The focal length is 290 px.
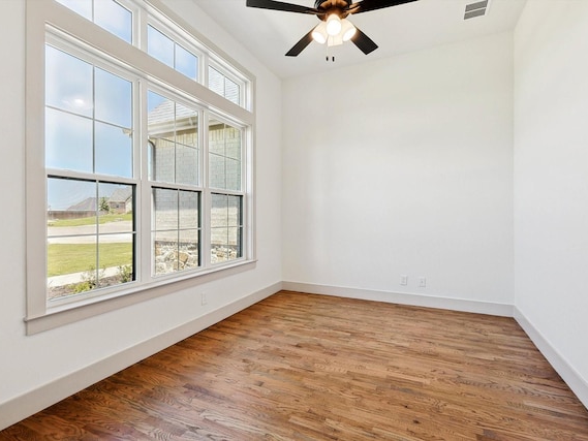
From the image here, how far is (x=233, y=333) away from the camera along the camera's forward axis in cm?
311

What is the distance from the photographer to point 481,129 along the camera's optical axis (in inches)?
144

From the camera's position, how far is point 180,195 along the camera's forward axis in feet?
10.1

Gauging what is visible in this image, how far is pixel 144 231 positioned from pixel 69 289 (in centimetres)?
69

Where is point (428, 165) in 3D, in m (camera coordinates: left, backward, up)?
(-1.81, -3.93, 0.74)

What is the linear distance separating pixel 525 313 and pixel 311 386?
2555mm

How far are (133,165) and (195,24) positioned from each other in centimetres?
169

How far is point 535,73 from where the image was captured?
2778mm

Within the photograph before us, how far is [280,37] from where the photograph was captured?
3.65m

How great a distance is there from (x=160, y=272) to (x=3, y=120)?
1.62m

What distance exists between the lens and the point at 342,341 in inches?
114

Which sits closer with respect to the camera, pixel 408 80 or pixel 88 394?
pixel 88 394

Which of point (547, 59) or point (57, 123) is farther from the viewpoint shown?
point (547, 59)

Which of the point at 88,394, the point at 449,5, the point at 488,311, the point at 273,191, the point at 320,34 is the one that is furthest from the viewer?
the point at 273,191

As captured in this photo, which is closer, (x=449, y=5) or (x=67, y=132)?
(x=67, y=132)

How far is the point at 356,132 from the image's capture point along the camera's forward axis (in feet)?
14.3

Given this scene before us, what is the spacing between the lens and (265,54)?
4067 millimetres

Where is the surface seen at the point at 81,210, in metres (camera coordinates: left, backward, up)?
(1.58, -2.22, 0.08)

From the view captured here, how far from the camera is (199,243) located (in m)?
3.31

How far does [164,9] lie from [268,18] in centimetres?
110

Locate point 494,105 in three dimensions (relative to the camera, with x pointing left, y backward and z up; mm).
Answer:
(-2485, -3593, 1421)

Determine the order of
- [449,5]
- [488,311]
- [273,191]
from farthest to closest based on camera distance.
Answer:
[273,191] → [488,311] → [449,5]

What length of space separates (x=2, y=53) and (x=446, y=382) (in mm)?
3580
